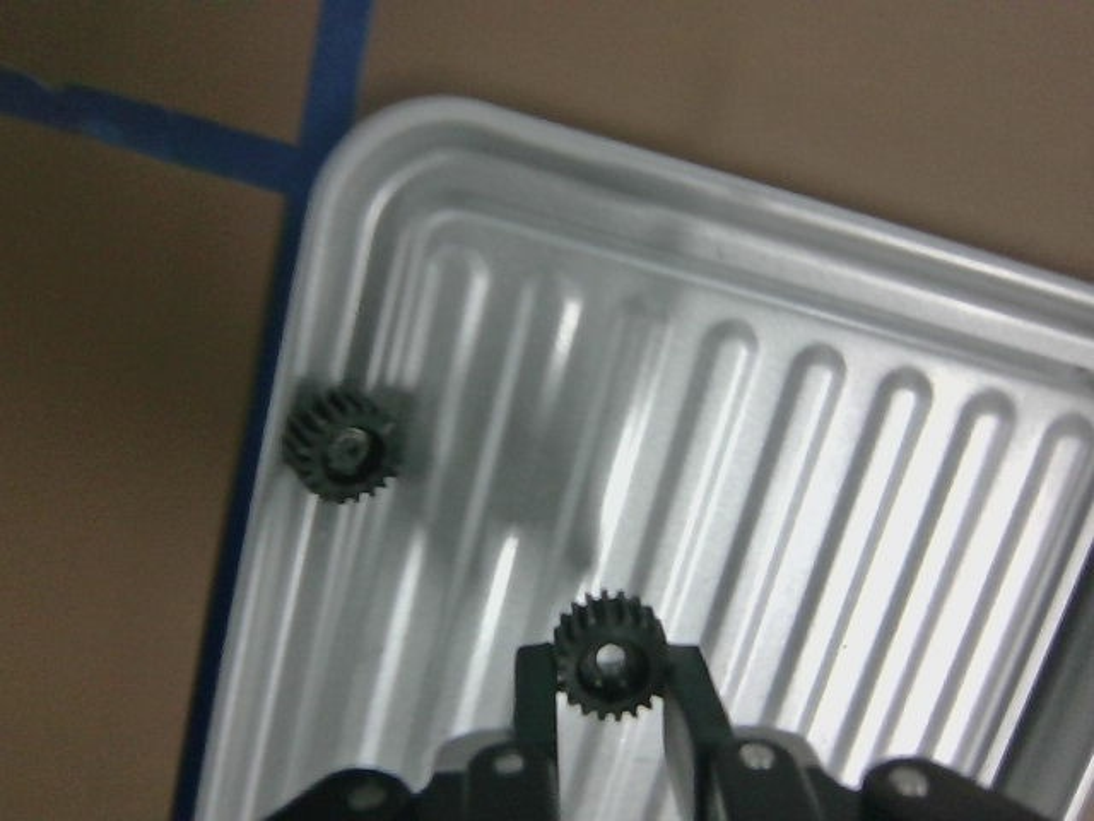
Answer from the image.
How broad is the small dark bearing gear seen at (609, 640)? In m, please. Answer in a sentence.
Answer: A grasp on the small dark bearing gear seen at (609, 640) requires a jaw opening of about 0.020 meters.
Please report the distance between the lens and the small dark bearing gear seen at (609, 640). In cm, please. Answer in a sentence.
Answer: The distance between the lens and the small dark bearing gear seen at (609, 640) is 14.7 centimeters.
